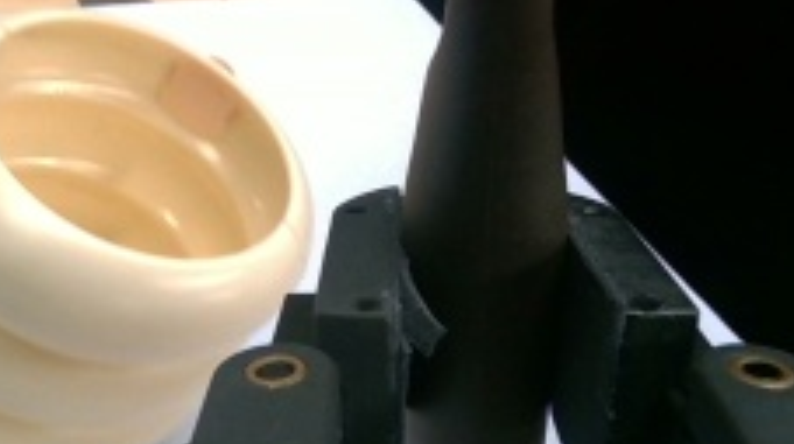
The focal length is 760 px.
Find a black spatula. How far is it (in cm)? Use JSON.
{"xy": [491, 141], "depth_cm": 8.5}
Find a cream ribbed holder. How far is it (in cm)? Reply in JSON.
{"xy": [85, 246], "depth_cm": 15.6}
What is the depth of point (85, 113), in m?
0.22
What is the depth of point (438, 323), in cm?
9.2
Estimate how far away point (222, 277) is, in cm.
17.3
